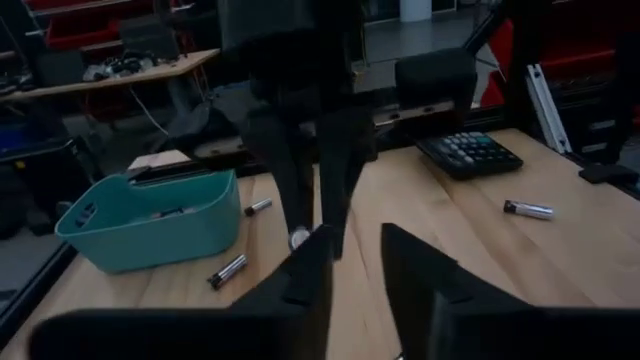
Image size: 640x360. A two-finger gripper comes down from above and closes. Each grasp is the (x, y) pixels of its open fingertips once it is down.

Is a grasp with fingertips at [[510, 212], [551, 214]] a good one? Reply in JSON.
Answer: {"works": false, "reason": "finger_hits_object"}

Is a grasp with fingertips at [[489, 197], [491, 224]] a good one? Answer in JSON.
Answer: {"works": false, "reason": "misses"}

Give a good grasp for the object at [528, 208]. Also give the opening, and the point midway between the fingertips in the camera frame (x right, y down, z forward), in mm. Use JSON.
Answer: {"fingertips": [[492, 206], [564, 218]], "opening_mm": 74, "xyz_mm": [244, 36, 383]}

